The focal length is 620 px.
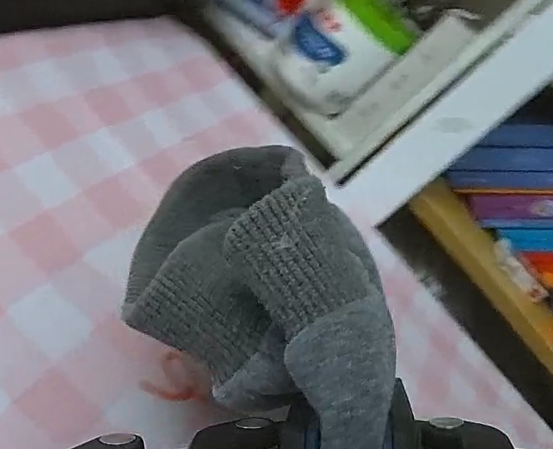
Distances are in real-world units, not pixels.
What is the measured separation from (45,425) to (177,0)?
348 millimetres

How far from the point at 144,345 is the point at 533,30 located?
32.1 cm

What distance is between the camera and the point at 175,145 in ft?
1.181

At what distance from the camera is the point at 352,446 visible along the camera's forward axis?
10.9 cm

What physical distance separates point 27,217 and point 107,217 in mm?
43

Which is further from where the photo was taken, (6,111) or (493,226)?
(493,226)

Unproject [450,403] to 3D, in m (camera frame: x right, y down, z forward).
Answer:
(0.114, 0.119, 0.391)

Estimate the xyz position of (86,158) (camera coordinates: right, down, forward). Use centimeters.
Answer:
(-9.4, -3.2, 29.7)

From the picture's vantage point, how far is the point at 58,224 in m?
0.259

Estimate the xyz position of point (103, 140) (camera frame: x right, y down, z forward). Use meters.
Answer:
(-0.090, -0.044, 0.315)

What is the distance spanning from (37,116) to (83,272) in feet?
0.293

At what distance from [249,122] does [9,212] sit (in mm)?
228

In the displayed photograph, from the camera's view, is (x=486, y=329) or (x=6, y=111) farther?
(x=486, y=329)

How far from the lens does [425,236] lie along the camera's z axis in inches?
21.43

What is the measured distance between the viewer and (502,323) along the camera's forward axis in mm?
523

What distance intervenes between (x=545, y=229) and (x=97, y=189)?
389mm

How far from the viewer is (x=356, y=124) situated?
53.2cm

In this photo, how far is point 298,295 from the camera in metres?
0.123

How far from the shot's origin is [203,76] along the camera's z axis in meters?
0.436

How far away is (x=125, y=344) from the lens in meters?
0.243
